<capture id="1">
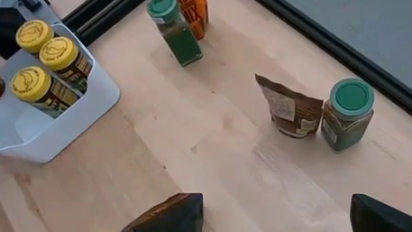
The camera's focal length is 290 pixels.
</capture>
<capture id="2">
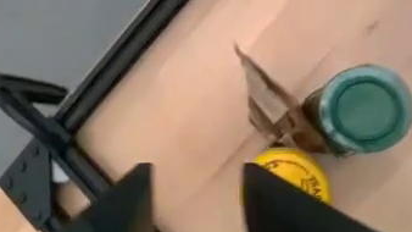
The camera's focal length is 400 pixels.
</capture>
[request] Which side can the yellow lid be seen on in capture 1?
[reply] left
